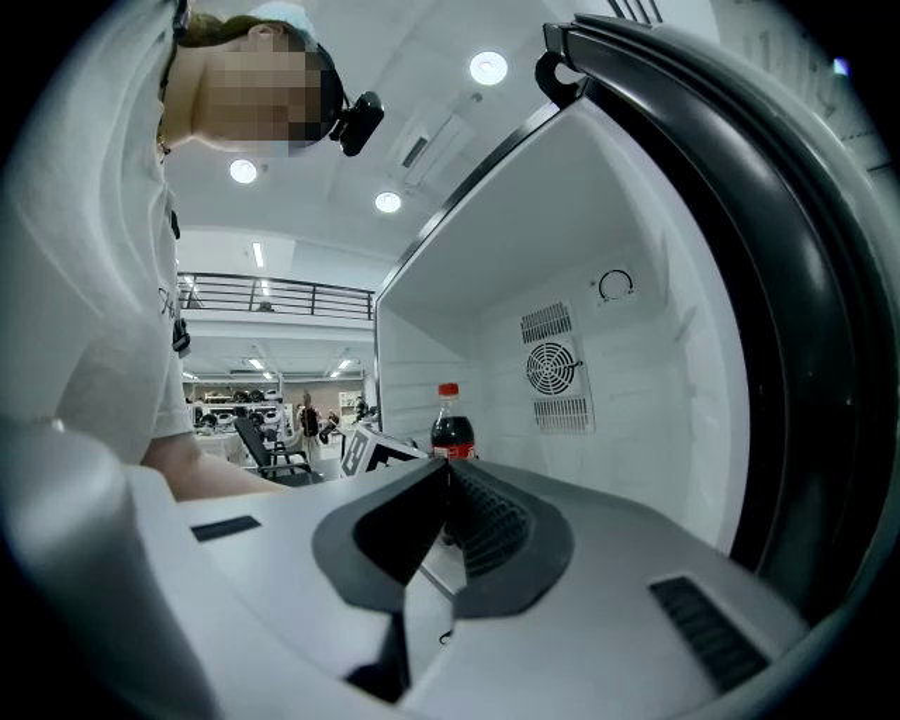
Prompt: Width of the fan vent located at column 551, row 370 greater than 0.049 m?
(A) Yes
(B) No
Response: A

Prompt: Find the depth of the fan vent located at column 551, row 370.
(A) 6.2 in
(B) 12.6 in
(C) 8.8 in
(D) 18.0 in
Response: B

